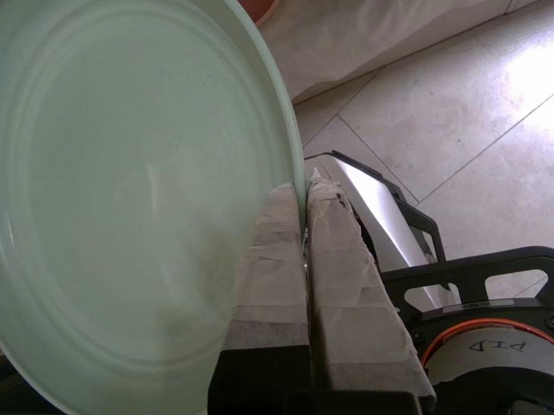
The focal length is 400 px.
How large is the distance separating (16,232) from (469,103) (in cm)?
102.3

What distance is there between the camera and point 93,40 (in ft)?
0.628

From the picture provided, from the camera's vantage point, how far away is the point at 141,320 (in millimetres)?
214

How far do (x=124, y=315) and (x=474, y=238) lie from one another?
99.6 cm

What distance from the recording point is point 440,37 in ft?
2.999

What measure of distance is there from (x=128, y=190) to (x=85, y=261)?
4.9 centimetres

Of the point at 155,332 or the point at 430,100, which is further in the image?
the point at 430,100

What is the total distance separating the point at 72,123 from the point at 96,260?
0.248 ft

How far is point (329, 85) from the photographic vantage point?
101.8 cm

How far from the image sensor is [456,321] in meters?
0.230

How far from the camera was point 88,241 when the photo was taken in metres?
0.220

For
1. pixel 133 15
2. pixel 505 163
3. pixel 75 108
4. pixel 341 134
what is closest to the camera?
pixel 133 15

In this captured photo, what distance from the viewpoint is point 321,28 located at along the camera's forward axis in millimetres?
643

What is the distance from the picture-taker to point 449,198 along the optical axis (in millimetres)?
1028

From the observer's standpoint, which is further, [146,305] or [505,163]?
[505,163]

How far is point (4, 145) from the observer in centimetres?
20.5

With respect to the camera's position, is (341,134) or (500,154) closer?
(500,154)

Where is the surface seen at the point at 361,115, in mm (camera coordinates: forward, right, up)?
(1084, 228, 248)

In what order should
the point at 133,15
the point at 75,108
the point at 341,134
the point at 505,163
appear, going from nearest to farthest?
the point at 133,15 → the point at 75,108 → the point at 505,163 → the point at 341,134

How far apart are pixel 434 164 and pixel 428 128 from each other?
95 mm

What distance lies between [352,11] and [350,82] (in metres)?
0.467

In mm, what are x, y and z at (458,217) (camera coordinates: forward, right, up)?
(1027, 469, -26)

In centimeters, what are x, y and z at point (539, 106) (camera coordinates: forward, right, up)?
(93.2, 61.2, 23.7)
